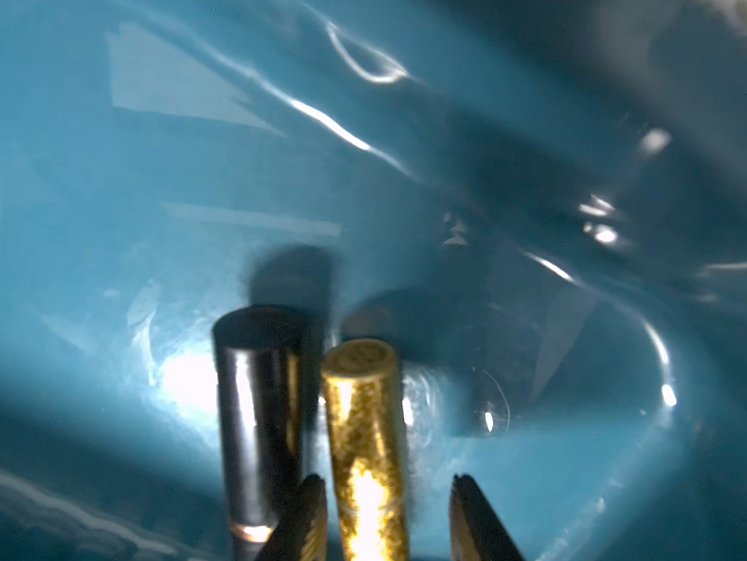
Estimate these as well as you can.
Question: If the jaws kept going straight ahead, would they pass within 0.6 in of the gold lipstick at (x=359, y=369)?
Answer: No

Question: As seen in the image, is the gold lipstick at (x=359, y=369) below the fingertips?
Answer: No

